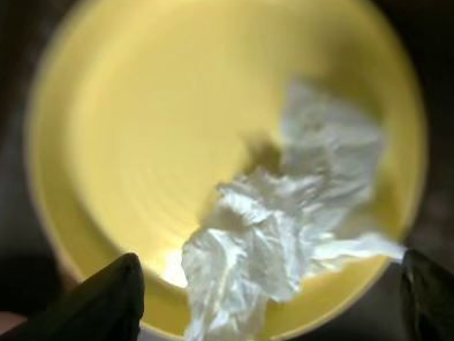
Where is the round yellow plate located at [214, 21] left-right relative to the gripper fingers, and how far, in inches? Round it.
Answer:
left by 1 in
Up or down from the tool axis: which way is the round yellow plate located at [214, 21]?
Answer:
up
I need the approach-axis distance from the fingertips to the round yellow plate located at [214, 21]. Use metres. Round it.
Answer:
around 0.12 m
